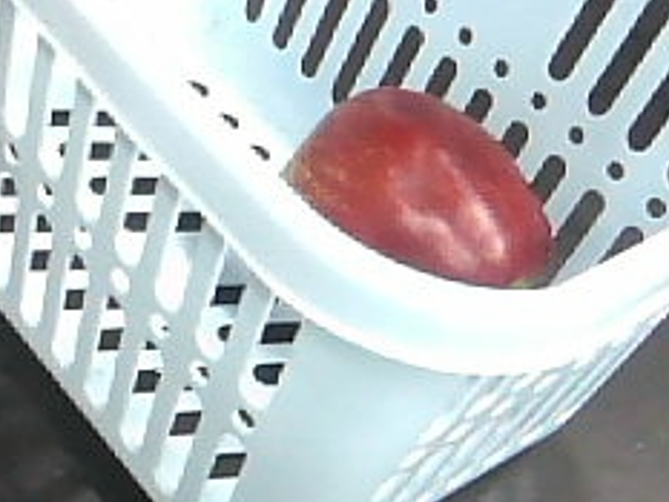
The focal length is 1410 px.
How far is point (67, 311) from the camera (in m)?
0.396
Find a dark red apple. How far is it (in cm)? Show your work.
Position in the image: (397, 167)
Opposite edges: (322, 118), (547, 268)
Span in pixels = sqrt((547 - 322)^2 + (268 - 118)^2) = 270 px
Physical span: about 7.9 cm
Depth = focal length * physical span / span in pixels = 1410 * 7.9 / 270 = 41.3 cm
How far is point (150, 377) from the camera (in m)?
0.391
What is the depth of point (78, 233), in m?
0.359
